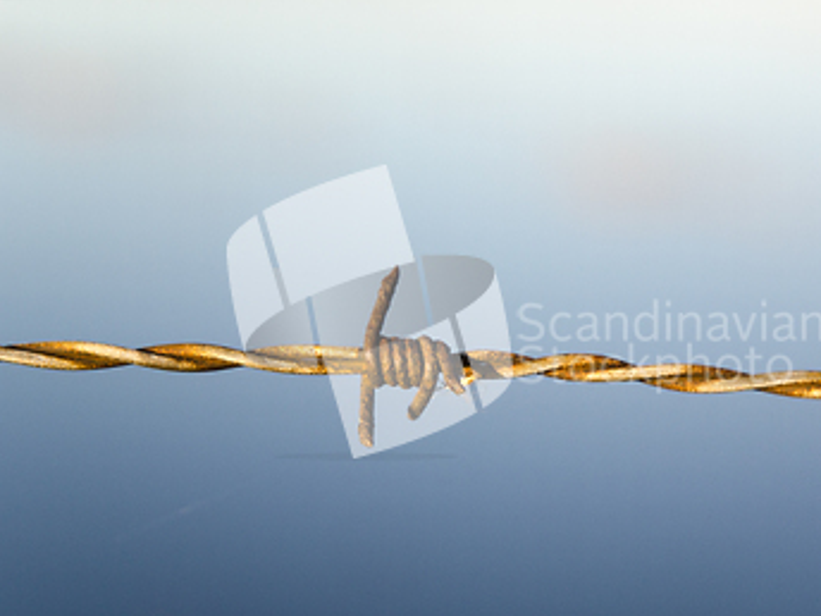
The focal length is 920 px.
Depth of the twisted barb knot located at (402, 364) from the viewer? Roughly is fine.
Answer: The camera is separated from the twisted barb knot located at (402, 364) by 16 centimeters.
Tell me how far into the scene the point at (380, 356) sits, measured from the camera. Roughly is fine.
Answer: Relative to the camera, the point at (380, 356) sits at a depth of 16 centimeters.
